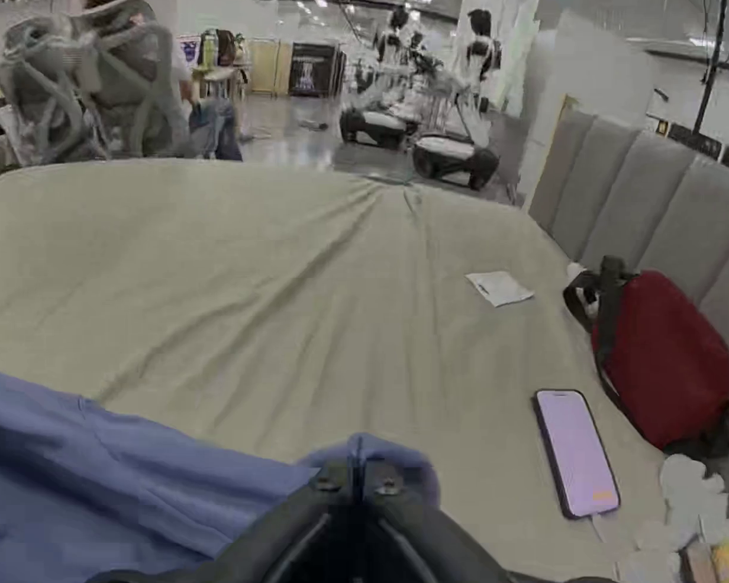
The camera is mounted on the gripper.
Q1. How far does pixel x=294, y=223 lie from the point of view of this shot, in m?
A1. 0.608

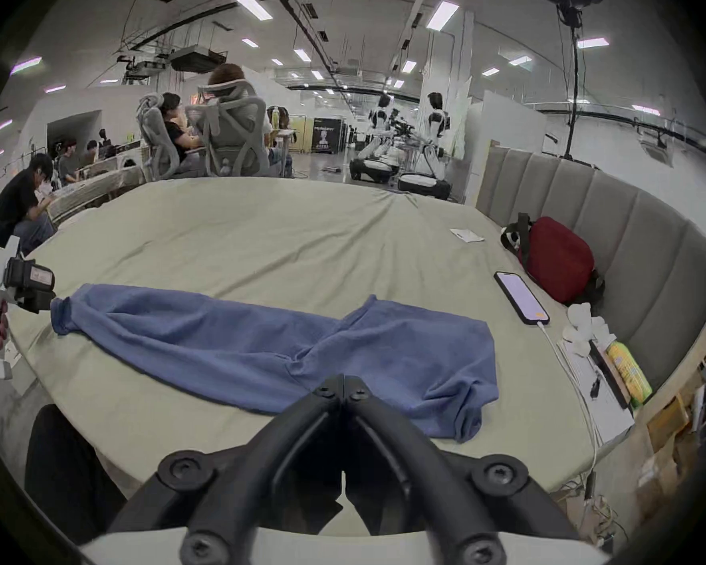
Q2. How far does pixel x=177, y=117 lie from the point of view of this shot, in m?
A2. 0.958

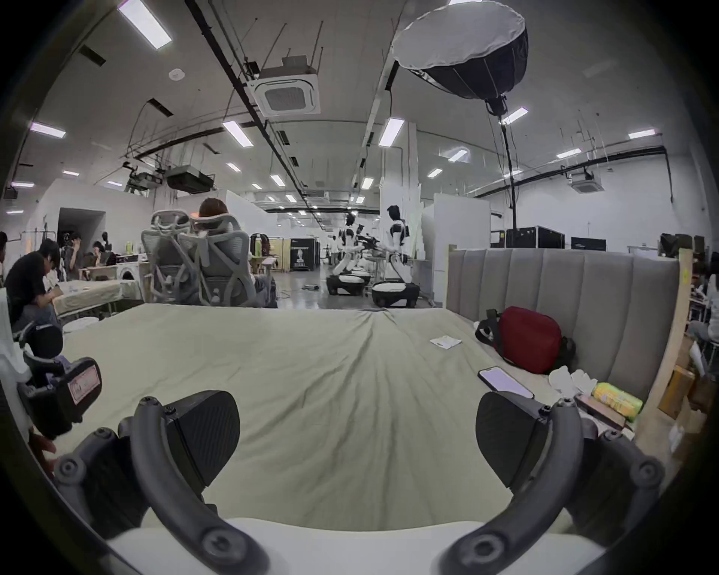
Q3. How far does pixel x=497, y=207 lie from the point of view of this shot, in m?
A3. 6.437

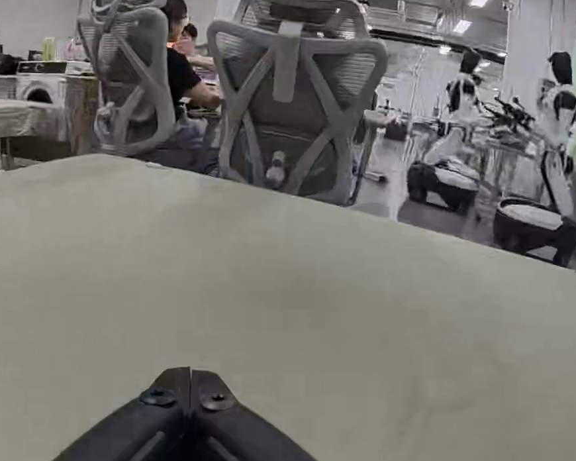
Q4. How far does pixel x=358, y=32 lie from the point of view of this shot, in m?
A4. 0.886

